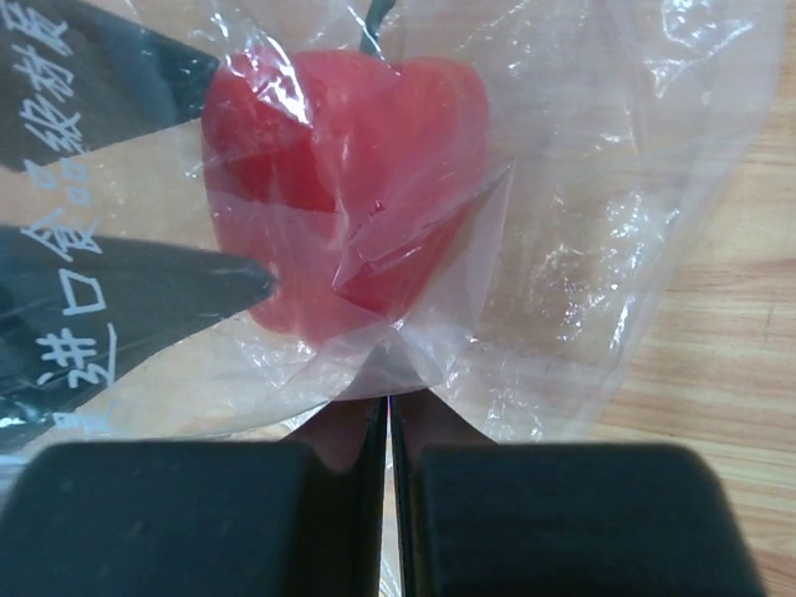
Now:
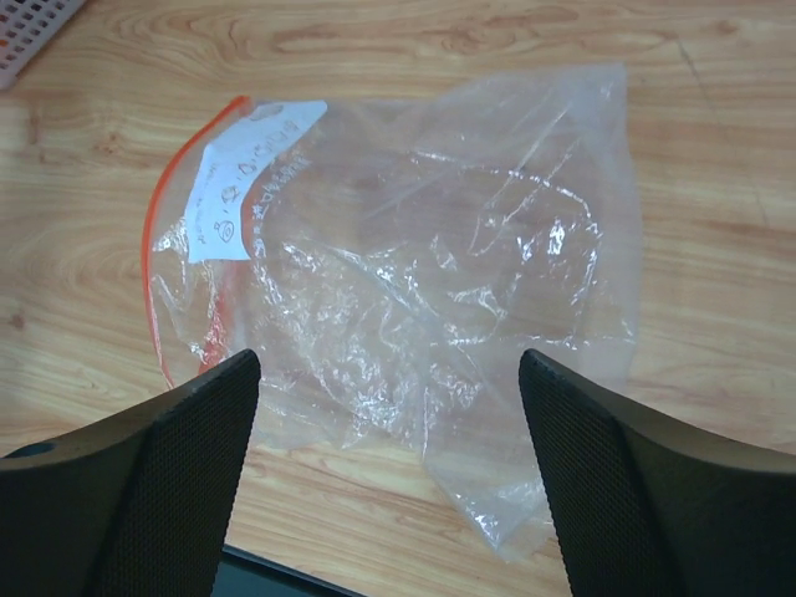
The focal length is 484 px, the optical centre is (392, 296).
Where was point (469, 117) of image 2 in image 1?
out of view
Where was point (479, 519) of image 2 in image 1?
hidden
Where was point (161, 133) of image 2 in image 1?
out of view
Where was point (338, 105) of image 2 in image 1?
out of view
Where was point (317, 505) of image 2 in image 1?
hidden
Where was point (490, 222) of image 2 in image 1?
out of view
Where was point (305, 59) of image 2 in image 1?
out of view
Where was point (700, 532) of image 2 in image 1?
on the gripper
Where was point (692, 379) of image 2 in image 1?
out of view
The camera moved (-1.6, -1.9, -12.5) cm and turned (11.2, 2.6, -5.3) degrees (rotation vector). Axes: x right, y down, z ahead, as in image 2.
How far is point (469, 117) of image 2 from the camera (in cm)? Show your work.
In image 1: out of view, so can't triangulate
Depth ≈ 30.3 cm
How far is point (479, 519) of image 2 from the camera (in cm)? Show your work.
In image 1: hidden, so can't triangulate
Depth ≈ 28.5 cm
